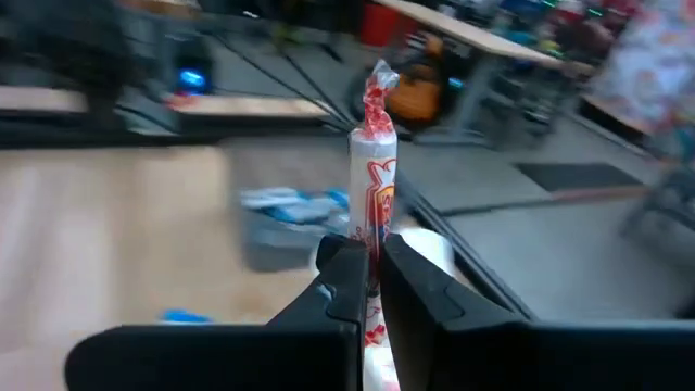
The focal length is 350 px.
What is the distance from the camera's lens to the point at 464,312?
0.06 metres

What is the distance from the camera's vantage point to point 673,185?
100.36 inches

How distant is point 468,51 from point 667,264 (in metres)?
2.03

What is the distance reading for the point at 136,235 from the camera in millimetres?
359

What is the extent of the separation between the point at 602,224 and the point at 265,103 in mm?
2722

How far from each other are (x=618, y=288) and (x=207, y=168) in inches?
89.81

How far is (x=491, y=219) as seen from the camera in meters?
2.20

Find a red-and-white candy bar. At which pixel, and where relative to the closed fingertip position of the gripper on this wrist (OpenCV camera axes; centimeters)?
[375, 185], offset (-0.2, -2.1, -1.0)

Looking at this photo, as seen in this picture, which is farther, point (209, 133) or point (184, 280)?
point (209, 133)

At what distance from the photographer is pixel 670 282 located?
6.830 ft

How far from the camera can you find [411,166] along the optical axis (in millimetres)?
2535

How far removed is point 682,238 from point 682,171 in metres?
0.51

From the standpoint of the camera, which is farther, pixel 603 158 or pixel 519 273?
pixel 603 158

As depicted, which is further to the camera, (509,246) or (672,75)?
(672,75)

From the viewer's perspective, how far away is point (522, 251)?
200.4 cm

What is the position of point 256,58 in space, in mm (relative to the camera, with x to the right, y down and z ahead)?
(-881, -1347, 3513)

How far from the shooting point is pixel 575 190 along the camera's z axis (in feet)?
9.29

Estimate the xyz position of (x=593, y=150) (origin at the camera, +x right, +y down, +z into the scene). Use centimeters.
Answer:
(270.7, -47.0, 382.4)
